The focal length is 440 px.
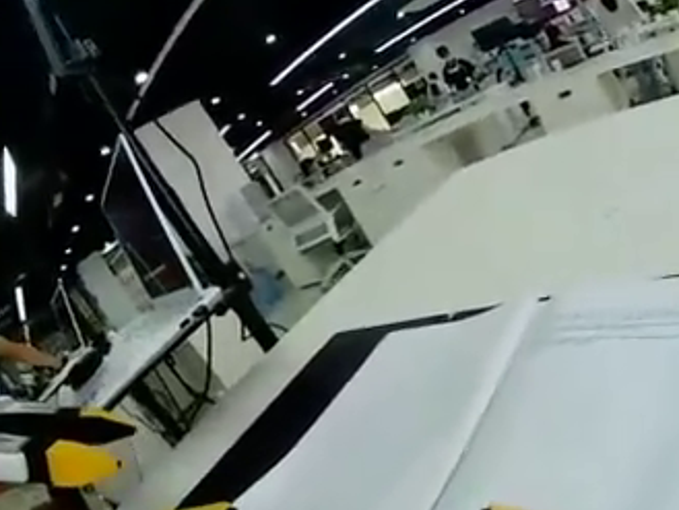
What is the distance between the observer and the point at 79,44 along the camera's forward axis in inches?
24.14

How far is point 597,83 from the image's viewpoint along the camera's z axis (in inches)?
71.53

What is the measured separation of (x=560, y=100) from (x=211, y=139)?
387.2 cm

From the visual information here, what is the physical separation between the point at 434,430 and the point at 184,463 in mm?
340

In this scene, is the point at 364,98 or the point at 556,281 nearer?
the point at 556,281

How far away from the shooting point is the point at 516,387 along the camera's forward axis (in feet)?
0.857

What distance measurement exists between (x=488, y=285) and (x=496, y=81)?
5.662 meters

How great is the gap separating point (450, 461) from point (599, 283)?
0.191 meters

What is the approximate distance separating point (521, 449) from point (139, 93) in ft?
14.731

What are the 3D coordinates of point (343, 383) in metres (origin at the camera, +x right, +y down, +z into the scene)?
(0.004, 0.129, 0.427)

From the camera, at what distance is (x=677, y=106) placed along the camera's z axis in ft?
2.061

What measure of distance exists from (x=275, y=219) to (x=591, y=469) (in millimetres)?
3540

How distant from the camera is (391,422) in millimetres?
315

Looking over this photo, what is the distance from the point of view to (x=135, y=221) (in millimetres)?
618

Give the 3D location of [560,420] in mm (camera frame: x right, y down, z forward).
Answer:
(126, 89, 211)

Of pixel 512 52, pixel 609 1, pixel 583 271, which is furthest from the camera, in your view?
pixel 512 52

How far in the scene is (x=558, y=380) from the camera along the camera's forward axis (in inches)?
9.50

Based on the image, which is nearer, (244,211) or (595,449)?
(595,449)

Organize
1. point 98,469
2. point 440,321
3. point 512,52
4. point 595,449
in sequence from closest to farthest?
point 595,449 → point 98,469 → point 440,321 → point 512,52

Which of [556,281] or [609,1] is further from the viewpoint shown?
[609,1]

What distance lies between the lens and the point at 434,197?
1003 millimetres

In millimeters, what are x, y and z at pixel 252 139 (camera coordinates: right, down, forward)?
(-1135, -1554, 5587)

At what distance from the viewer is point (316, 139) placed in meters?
5.449
